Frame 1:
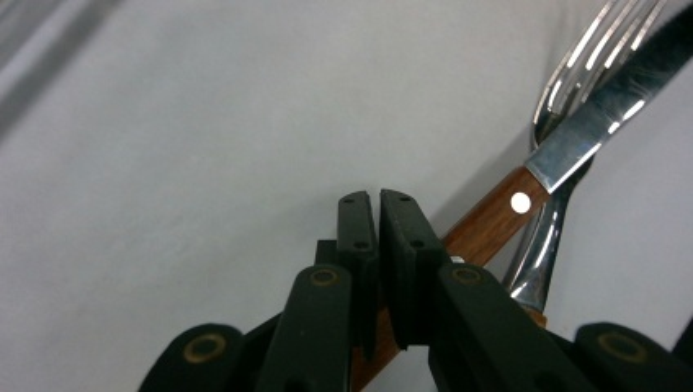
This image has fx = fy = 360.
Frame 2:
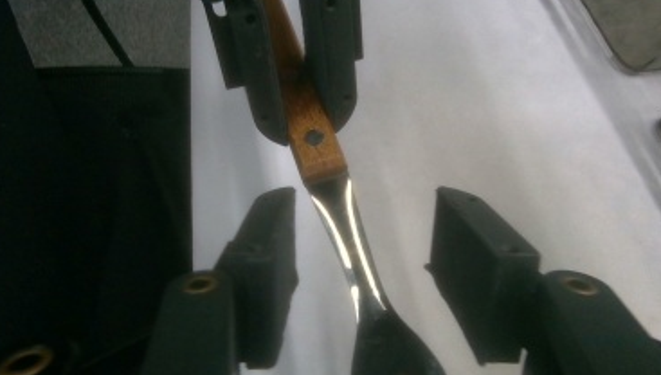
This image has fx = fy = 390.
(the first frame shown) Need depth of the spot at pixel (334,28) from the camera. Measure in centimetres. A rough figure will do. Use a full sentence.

The camera depth at the spot at pixel (334,28) is 11 cm.

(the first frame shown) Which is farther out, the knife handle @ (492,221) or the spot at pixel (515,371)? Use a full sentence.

Comparing the spot at pixel (515,371) and the knife handle @ (492,221), the more distant object is the knife handle @ (492,221).

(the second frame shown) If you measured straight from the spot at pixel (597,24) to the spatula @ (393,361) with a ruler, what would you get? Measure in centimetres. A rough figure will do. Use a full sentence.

The spot at pixel (597,24) and the spatula @ (393,361) sit about 26 cm from each other.

